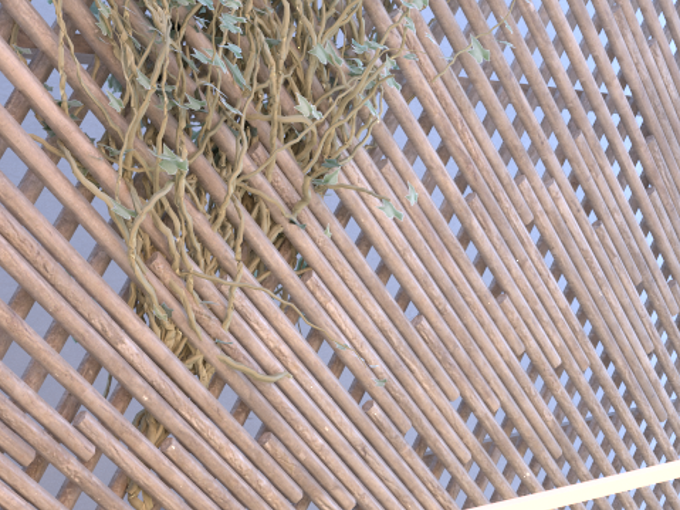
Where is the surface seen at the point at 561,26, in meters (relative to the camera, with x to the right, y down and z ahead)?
(0.51, -0.47, 3.20)

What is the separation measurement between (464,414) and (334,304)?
54 centimetres

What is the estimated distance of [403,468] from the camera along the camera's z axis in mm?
2668

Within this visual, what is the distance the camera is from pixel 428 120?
9.59ft

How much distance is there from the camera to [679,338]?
3546mm

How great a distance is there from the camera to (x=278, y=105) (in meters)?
2.49

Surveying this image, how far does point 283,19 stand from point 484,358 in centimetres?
86

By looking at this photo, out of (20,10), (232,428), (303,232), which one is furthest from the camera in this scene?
(303,232)

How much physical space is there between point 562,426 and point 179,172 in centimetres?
145

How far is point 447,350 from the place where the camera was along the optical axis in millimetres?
2838

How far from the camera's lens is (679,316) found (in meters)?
3.59

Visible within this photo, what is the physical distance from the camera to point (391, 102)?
276 centimetres

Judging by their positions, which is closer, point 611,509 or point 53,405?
point 611,509

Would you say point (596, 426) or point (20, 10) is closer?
point (20, 10)

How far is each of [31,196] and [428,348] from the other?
953 mm

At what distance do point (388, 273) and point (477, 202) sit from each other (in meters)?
0.29

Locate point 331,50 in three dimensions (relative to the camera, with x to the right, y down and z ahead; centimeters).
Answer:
(-1, -34, 257)

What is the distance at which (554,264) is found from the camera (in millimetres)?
3255

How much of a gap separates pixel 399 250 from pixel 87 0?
773mm

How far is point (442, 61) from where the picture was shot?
287cm

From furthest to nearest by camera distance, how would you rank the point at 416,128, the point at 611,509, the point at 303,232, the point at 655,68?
the point at 655,68 → the point at 611,509 → the point at 416,128 → the point at 303,232

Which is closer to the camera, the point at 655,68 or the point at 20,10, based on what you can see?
the point at 20,10

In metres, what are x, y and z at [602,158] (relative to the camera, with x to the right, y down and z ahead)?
(0.65, -0.21, 3.30)
